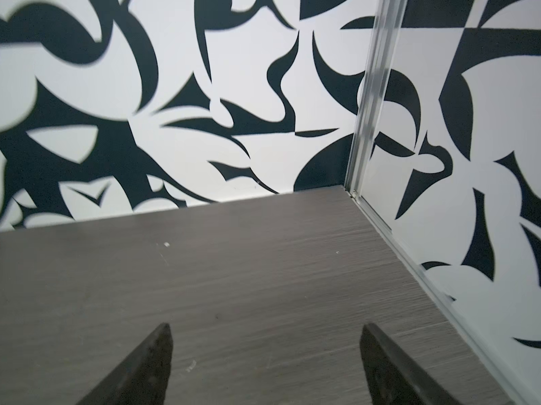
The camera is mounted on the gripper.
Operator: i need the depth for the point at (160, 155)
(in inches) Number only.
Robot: 18.6
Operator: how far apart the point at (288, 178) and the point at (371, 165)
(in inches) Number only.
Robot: 7.7
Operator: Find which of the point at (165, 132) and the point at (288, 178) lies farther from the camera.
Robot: point at (288, 178)
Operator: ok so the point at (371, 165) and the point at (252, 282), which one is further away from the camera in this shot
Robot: point at (371, 165)
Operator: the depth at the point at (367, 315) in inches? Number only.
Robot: 12.1
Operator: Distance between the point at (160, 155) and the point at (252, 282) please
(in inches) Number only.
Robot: 12.4
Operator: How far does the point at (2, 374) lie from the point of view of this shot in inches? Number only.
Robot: 10.2
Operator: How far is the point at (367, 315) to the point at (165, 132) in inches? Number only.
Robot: 18.2
